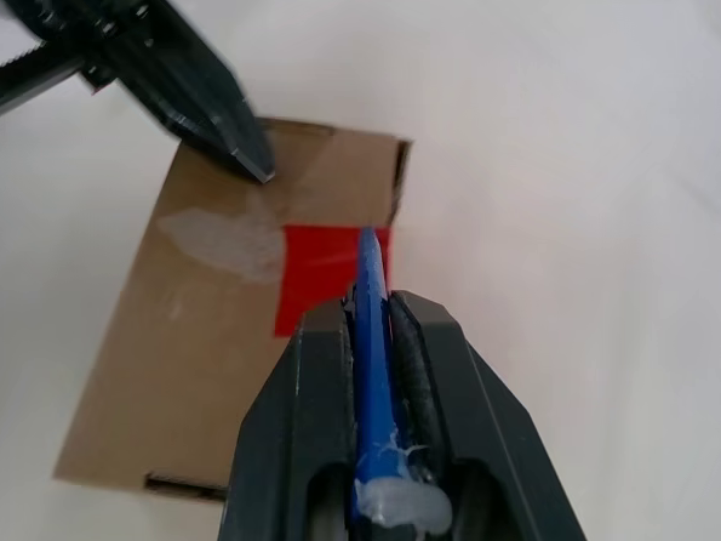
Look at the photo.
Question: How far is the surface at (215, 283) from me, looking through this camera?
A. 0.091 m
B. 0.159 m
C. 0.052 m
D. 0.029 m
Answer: B

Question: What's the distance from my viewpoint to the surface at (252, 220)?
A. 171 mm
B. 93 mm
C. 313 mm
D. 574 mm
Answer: A

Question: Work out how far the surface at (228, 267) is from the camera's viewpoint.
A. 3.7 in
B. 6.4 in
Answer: B

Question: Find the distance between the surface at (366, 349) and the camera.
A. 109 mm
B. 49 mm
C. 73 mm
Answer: C

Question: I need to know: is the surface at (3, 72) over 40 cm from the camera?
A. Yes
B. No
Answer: B

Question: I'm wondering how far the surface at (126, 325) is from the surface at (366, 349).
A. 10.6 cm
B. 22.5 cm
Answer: A

